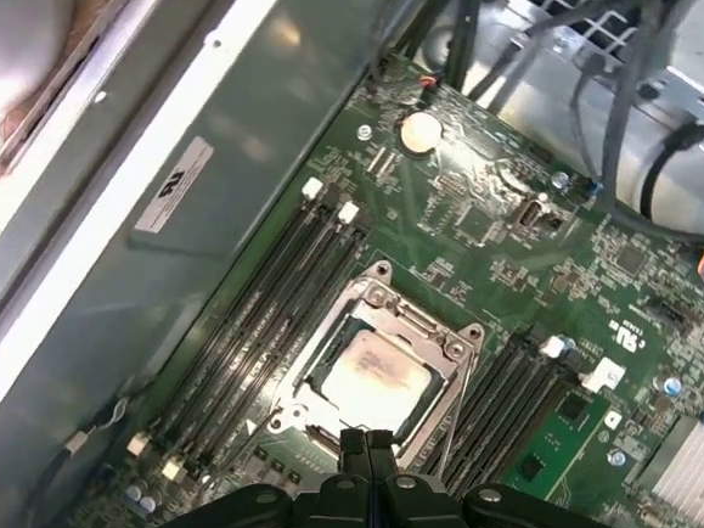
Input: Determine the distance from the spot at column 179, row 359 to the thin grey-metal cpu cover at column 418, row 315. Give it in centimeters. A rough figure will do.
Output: about 12 centimeters
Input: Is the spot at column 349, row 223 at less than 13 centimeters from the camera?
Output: no
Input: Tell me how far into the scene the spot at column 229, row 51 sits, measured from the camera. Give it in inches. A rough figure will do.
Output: about 4 inches
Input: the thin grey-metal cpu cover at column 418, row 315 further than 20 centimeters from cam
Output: yes
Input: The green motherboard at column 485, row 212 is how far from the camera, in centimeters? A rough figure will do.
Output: about 24 centimeters
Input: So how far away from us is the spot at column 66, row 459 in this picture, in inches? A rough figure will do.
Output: about 8 inches
